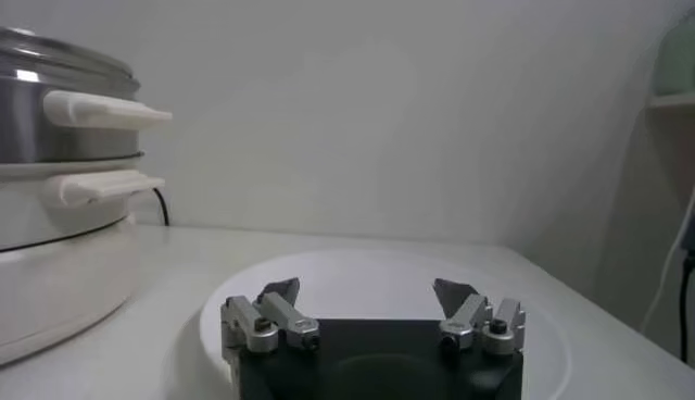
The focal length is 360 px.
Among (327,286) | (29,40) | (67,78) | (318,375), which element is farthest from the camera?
(327,286)

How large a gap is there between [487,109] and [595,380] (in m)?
0.463

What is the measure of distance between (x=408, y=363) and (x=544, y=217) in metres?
0.639

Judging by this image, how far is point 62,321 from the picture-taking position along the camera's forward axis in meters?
0.273

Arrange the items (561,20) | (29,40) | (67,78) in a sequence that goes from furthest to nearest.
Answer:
1. (561,20)
2. (67,78)
3. (29,40)

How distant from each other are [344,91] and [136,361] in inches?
19.44

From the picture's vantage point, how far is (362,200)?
2.158 feet

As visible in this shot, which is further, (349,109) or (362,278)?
(349,109)

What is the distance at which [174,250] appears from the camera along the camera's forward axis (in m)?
0.529

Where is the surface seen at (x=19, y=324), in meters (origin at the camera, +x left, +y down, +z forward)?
(0.230, 0.083, 0.248)

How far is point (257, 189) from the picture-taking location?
0.652 metres

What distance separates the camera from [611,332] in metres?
0.365

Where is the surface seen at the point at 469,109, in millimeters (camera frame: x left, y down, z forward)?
(-207, -166, 628)

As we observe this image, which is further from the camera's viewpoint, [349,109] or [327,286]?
[349,109]

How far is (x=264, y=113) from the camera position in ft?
2.063

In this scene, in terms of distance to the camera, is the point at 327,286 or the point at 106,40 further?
the point at 106,40

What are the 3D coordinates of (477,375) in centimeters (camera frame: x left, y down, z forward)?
(-4.3, 5.9, 12.3)

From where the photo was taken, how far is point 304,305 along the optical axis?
0.371 m

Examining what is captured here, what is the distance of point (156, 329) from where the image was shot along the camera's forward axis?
12.43 inches

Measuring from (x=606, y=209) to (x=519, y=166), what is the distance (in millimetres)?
188

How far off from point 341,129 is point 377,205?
0.151 metres

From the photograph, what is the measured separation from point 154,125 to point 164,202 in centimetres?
38.8

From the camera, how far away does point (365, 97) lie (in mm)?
623
